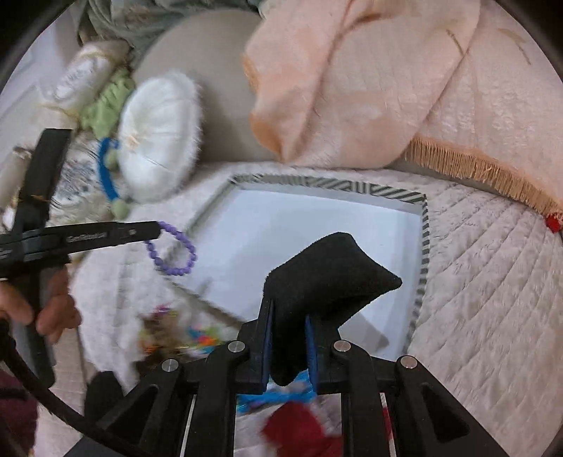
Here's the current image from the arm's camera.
How far away from the viewer does pixel [223, 236] sit, in inches?
Answer: That's 13.3 inches.
What depth would a depth sensor at the camera report for pixel [127, 245], in inches?
Answer: Pixel [127, 245] sits about 16.8 inches away.
What's the camera depth reading for pixel [124, 296], in inches?
Answer: 12.6 inches, roughly.
I need to know if pixel [221, 225] is closer than 23 inches to the camera.
Answer: Yep.
Can you measure pixel [124, 296] to pixel [357, 233], in inches?
Answer: The distance is about 16.2 inches.
What's the distance from my viewpoint to pixel [229, 315], in inches?
Answer: Close to 8.5 inches.
